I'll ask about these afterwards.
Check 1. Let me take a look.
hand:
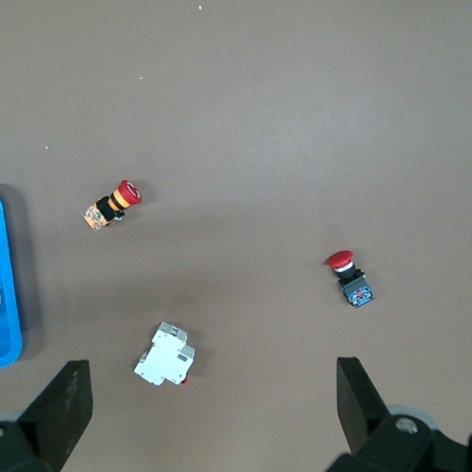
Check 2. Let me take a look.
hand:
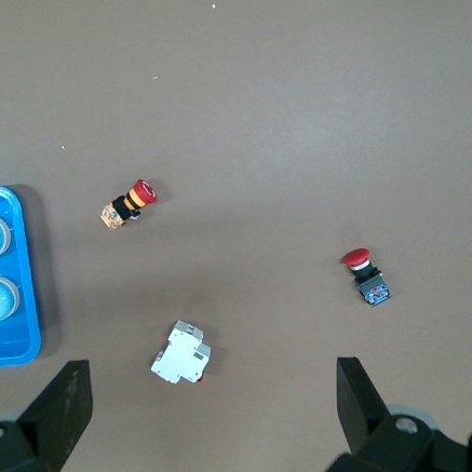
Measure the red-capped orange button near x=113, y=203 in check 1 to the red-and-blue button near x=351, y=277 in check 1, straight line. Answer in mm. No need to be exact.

351 millimeters

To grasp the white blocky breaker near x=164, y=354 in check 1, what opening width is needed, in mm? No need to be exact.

63 millimeters

